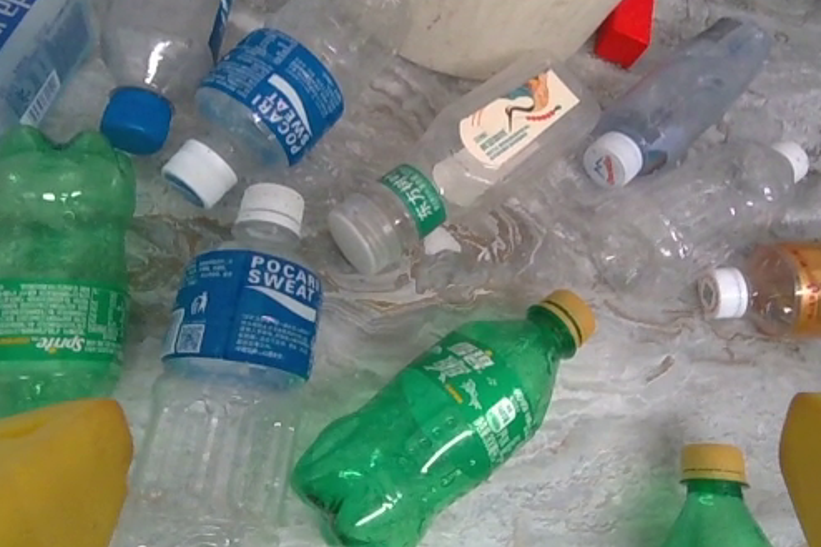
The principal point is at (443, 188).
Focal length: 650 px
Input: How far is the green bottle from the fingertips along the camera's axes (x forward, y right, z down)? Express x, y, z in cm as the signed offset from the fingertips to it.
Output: (17.5, -0.4, 7.1)
